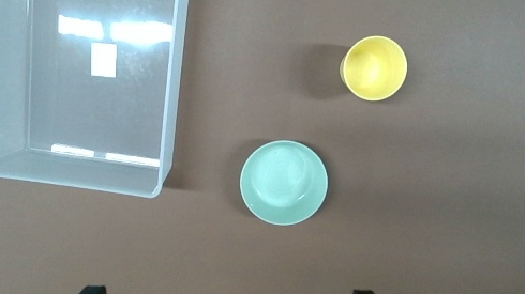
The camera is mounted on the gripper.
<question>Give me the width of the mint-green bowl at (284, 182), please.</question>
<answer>Roughly 126 mm.</answer>
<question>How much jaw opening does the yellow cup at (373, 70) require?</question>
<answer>85 mm, roughly.</answer>
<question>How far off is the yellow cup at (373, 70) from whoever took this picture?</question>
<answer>566 mm, roughly.</answer>
